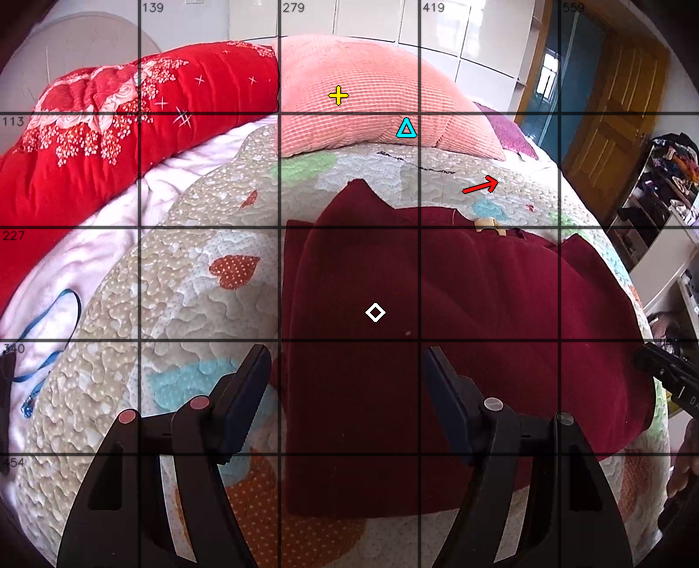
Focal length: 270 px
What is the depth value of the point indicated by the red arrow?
36.9 centimetres, roughly.
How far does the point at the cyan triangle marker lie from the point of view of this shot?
The point at the cyan triangle marker sits about 35.5 centimetres away.
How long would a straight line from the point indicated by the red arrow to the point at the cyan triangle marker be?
It's about 16.9 centimetres.
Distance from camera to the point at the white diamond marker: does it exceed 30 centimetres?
No
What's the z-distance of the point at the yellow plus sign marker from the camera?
Somewhere near 29.9 centimetres.
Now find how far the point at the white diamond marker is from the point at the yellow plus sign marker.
roughly 30.7 centimetres
